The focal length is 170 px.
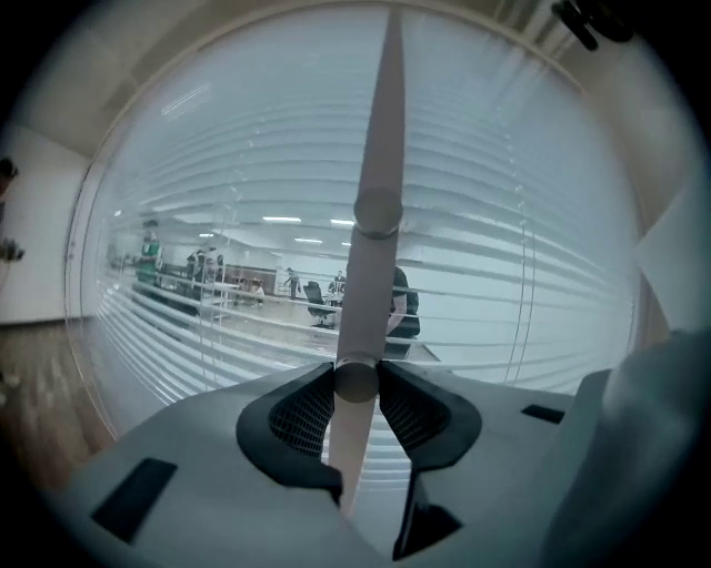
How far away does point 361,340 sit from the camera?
0.380 feet

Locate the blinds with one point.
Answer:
(534, 256)

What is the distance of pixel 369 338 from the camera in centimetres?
11.5
